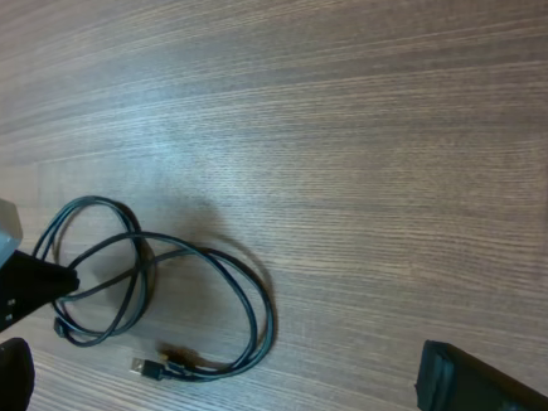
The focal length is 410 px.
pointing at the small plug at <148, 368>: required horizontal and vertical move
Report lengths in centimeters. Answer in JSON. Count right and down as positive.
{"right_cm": -8.1, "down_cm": 22.7}
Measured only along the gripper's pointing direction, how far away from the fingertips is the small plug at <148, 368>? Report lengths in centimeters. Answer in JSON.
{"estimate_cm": 22.0}
